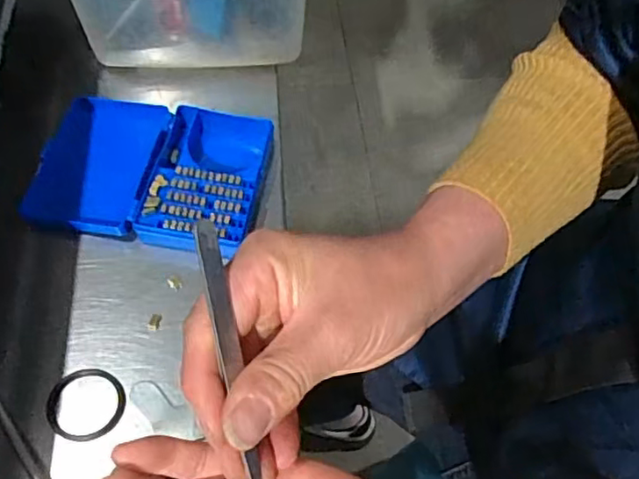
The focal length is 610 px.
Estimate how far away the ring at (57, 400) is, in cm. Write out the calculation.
Edge pixels: (46, 405), (126, 405)
Actual size ≈ 4.4 cm
Size in pixels = 126 - 46 = 80 px
Distance from the camera = focal length * actual size / size in pixels = 610 * 4.4 / 80 = 33.5 cm
